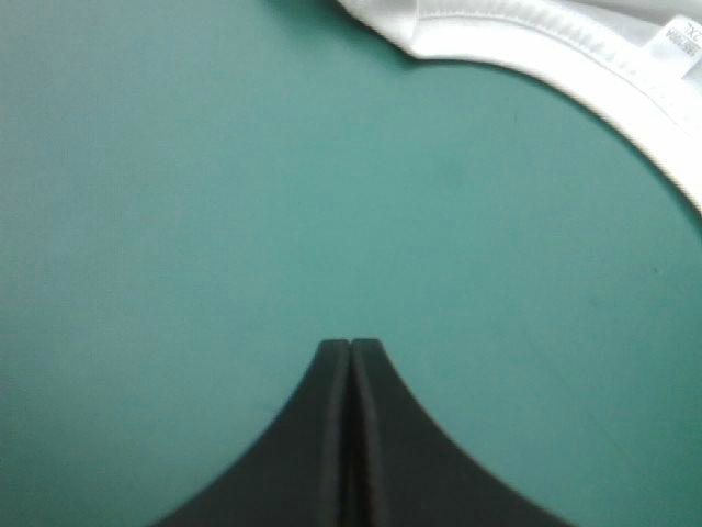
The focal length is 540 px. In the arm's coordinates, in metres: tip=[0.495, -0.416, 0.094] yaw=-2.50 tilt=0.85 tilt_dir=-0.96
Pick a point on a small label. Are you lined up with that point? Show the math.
Small label: pixel (680, 45)
Going straight down, the gripper lands at: (352, 389)
Gap right in the image ≈ 0.108 m
Gap up in the image ≈ 0.104 m
Image right, in the arm's axes = (cos(yaw), sin(yaw)) = (cos(-2.50), sin(-2.50)) = (-0.801, -0.598)
Image up, in the arm's axes = (-sin(yaw), cos(yaw)) = (0.598, -0.801)
Move = gap right × image right + gap up × image up = 0.108 × (-0.801, -0.598) + 0.104 × (0.598, -0.801) = (-0.024, -0.148) m
New position = tip + move = (0.495, -0.416) + (-0.024, -0.148) = (0.471, -0.564) m
Length of the move = √((-0.024)² + (-0.148)²) = 0.150 m
Lined up (within 0.02 m)? 0.150 ≥ 0.02, so no
